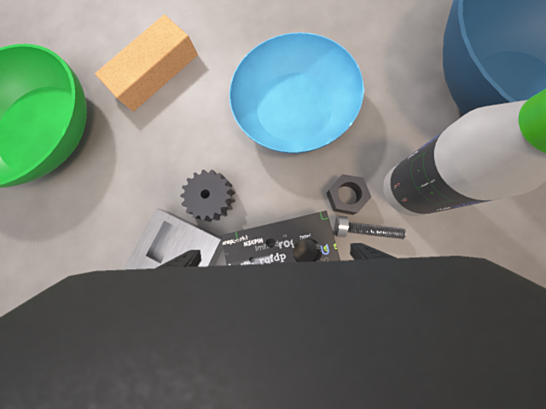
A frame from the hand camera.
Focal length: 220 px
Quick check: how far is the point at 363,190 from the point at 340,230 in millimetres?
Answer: 41 millimeters
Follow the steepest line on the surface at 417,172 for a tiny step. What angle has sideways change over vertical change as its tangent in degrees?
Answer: 0°
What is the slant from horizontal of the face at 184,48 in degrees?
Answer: 90°
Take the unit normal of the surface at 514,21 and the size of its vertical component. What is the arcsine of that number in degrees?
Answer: 52°
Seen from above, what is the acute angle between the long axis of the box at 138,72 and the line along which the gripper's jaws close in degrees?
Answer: 41°
